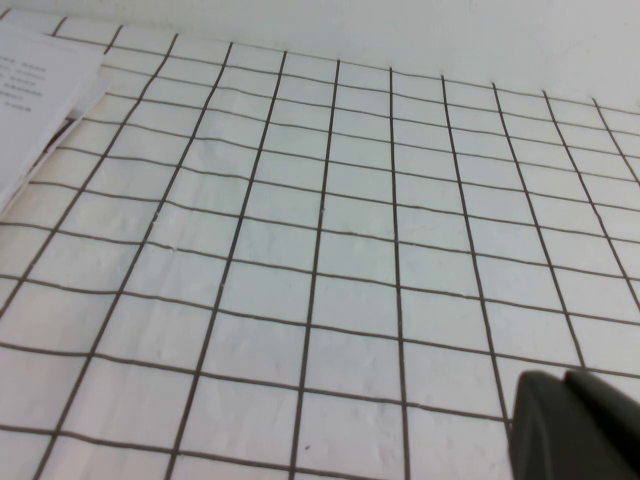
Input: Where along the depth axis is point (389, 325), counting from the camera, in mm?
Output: approx. 321 millimeters
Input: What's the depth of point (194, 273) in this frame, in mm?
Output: approx. 326 millimeters
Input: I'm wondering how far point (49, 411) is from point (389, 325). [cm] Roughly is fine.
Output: approx. 17 centimeters
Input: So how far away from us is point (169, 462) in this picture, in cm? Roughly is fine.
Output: approx. 25 centimeters
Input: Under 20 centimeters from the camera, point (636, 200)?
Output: no
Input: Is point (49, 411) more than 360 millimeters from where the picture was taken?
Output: no
